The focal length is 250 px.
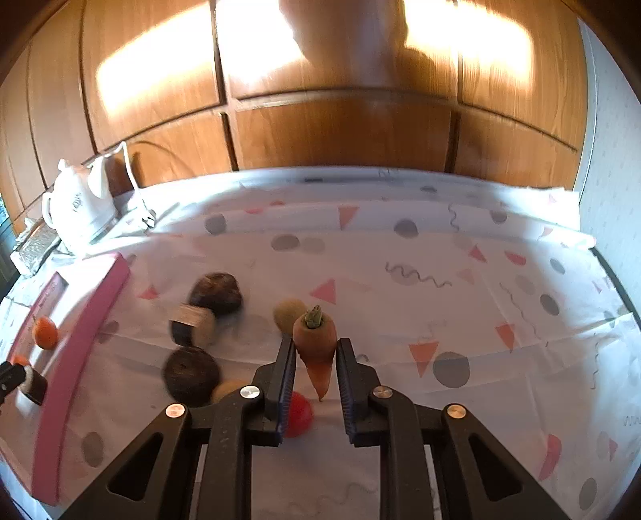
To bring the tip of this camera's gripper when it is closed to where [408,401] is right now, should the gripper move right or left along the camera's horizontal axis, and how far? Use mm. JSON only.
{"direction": "right", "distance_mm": 30}

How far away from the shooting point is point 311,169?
1.262ft

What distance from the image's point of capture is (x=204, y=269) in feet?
0.805

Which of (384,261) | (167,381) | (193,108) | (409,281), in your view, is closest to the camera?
(167,381)

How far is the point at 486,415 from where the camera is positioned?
117 mm

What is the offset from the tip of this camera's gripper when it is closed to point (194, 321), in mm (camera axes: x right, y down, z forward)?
(-88, -6, 33)

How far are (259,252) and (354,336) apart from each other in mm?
139

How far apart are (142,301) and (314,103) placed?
14.60 inches

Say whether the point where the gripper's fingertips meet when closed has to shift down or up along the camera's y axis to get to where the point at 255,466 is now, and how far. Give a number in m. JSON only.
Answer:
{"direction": "down", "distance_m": 0.073}

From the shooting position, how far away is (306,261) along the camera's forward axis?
0.246m

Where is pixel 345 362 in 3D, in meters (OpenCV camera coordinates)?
(0.013, 0.034, 0.097)

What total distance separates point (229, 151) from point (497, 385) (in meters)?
0.498

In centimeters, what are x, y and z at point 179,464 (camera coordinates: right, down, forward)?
(-3.8, 5.2, 4.6)

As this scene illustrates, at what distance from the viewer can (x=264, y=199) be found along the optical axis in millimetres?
352

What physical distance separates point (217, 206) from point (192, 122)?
0.187 m

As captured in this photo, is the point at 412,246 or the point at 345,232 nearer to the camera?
the point at 412,246

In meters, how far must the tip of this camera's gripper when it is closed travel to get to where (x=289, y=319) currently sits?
0.053

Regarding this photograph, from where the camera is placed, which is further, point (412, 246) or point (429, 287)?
point (412, 246)

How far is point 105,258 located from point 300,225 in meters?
0.257

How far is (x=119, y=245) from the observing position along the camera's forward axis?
0.289 metres

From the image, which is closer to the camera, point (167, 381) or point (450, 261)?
point (167, 381)

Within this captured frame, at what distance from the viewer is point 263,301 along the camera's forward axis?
0.211m

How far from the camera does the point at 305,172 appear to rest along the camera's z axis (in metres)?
0.387

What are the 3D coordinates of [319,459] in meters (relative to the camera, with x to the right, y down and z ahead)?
(0.003, 0.103, 0.114)

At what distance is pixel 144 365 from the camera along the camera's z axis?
0.518ft

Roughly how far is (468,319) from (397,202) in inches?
6.33

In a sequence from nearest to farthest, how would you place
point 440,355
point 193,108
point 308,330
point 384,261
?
1. point 308,330
2. point 440,355
3. point 384,261
4. point 193,108
